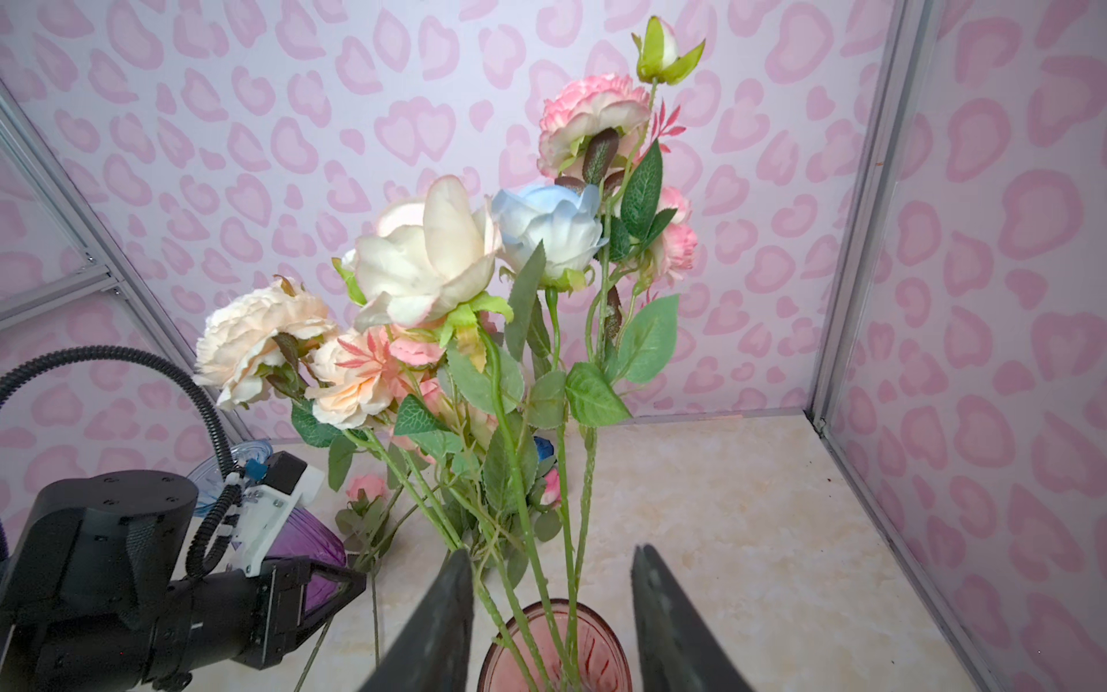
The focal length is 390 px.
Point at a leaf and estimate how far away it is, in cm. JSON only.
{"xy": [597, 407], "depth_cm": 22.3}
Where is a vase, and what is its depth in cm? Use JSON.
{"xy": [605, 671], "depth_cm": 25.4}
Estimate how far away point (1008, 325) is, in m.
0.373
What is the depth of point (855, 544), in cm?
48.7
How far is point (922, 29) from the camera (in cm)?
41.3
